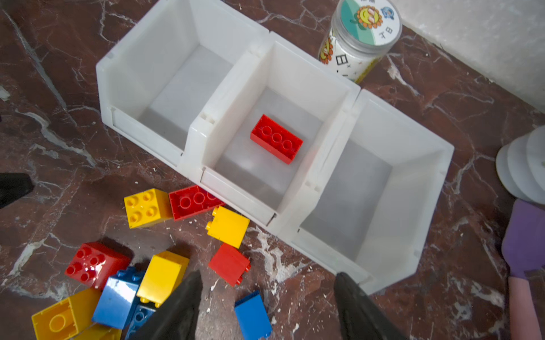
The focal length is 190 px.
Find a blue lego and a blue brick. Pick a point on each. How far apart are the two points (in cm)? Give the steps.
Blue lego: pixel (254, 322), depth ≈ 21.4 cm
Blue brick: pixel (140, 314), depth ≈ 20.0 cm
Offset across the image ≈ 11.9 cm
Depth offset = 21.4 − 20.0 = 1.4 cm
Distance = √(offset across the image² + depth offset²) = √(11.9² + 1.4²) = 12.0 cm
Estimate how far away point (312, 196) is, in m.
0.185
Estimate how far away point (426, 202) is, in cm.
19.8
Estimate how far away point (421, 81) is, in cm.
33.0
